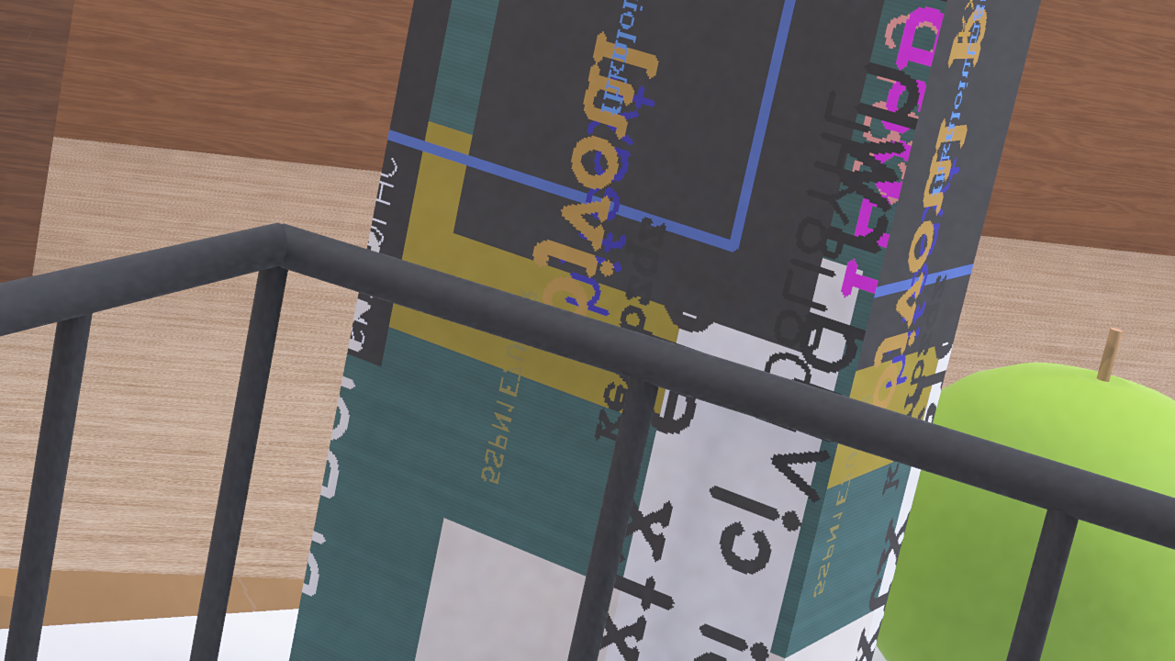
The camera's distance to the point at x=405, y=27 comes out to 405.7 cm.
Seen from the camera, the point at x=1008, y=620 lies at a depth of 42.3 cm.
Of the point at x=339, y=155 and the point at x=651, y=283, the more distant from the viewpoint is the point at x=339, y=155.
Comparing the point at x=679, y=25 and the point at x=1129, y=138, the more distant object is the point at x=1129, y=138.
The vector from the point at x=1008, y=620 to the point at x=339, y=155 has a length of 370.9 cm.
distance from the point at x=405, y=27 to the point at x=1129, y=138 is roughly 166.1 cm
